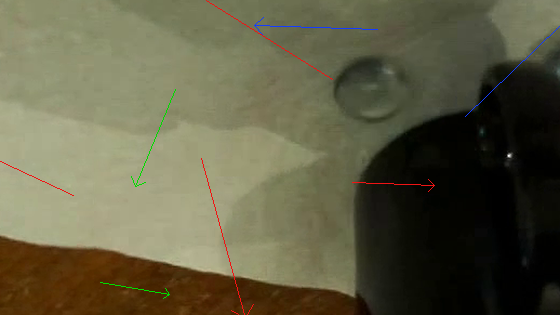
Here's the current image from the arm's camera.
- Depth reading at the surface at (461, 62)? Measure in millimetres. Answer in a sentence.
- The distance from the camera to the surface at (461, 62) comes out to 212 millimetres.
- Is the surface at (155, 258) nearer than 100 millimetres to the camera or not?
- nope
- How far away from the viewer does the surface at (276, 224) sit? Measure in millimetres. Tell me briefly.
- The camera depth at the surface at (276, 224) is 265 millimetres.
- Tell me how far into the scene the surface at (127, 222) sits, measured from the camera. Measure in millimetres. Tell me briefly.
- The surface at (127, 222) sits 268 millimetres from the camera.
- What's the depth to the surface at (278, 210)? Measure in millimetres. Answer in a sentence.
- The camera is separated from the surface at (278, 210) by 260 millimetres.
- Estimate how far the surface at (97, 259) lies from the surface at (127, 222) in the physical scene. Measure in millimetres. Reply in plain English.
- Straight-line distance, the surface at (127, 222) to the surface at (97, 259): 25 millimetres.
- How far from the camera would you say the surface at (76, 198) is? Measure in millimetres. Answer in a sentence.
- The camera is separated from the surface at (76, 198) by 262 millimetres.
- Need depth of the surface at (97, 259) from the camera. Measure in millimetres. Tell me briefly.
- The depth of the surface at (97, 259) is 284 millimetres.
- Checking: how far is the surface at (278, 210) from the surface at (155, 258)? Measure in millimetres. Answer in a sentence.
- The distance of the surface at (278, 210) from the surface at (155, 258) is about 50 millimetres.
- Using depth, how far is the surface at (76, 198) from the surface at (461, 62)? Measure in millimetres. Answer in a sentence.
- The distance separating the surface at (76, 198) and the surface at (461, 62) is roughly 128 millimetres.
